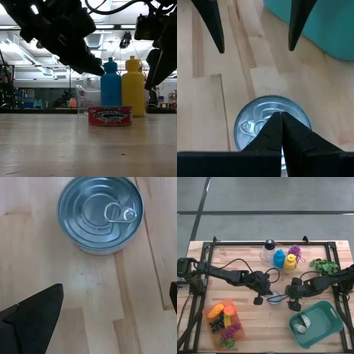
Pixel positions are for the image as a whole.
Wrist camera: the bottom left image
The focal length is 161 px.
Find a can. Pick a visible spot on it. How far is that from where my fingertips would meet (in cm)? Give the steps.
Where the fingertips would meet: pixel (120, 293), depth ≈ 10.9 cm
Can: pixel (100, 214), depth ≈ 16.3 cm
Ahead = object depth − fingertip depth = 16.3 − 10.9 = 5.4 cm
Right of the fingertips ≈ -1.5 cm
Down from the fingertips ≈ -7.1 cm
Distance = √(ahead² + right² + down²) = √(5.4² + (-1.5)² + (-7.1)²) = 9.0 cm
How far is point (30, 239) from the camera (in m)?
0.188
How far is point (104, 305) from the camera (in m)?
0.178
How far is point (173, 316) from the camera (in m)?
0.176
